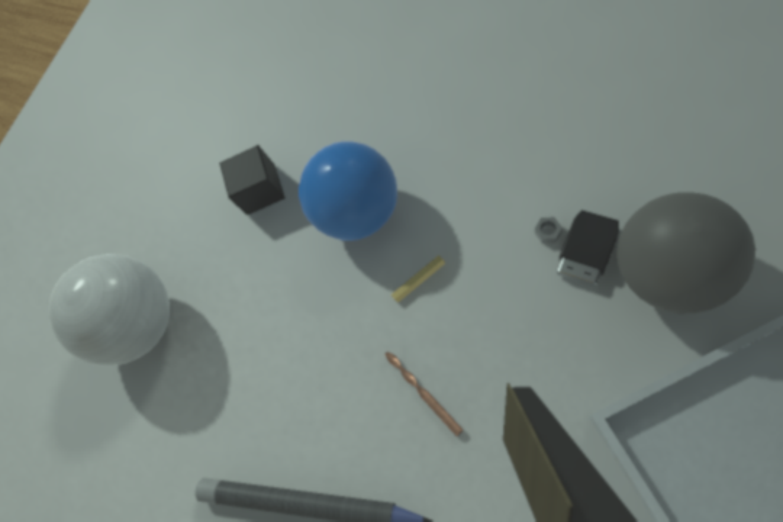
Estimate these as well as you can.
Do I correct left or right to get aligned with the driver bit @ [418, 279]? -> right
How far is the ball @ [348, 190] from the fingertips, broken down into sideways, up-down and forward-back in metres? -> 0.016 meters right, 0.014 meters up, 0.207 meters forward
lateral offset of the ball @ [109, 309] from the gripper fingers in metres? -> 0.115 meters left
